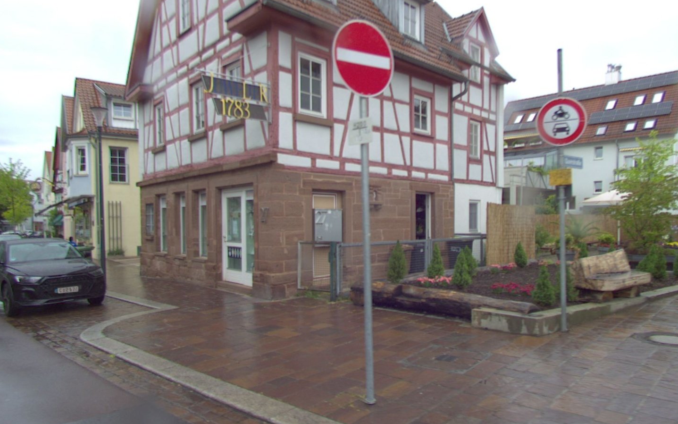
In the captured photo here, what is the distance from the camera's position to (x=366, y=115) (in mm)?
3799

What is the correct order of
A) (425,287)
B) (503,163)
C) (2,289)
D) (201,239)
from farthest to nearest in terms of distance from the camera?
(503,163) → (201,239) → (2,289) → (425,287)

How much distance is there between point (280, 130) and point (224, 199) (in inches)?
108

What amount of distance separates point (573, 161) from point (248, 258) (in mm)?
37950

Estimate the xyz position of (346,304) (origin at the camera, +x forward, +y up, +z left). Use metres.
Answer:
(8.62, -1.66, -0.13)

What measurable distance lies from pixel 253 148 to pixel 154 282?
6607 millimetres

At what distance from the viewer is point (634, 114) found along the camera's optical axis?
5.47 meters

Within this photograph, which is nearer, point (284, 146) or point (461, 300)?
point (461, 300)

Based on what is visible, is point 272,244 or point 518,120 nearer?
point 518,120

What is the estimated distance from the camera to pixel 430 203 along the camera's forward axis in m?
13.2

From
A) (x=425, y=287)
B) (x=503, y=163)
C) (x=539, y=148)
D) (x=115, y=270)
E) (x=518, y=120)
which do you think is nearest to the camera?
(x=518, y=120)

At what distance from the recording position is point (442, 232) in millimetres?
13333

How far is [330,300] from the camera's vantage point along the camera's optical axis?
9273 millimetres

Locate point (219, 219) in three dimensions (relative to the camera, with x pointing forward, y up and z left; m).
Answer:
(11.48, -0.19, 2.89)

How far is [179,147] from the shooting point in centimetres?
1329

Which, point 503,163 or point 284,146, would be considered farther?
point 503,163

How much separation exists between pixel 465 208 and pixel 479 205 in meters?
1.02

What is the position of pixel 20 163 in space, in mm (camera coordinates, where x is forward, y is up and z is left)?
(36300, 3546, 23994)

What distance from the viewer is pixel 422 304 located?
7.45 metres

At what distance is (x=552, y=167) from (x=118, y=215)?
34.1 m

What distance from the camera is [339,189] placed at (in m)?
10.7

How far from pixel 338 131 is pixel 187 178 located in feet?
15.1

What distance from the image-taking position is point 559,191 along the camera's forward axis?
41147mm
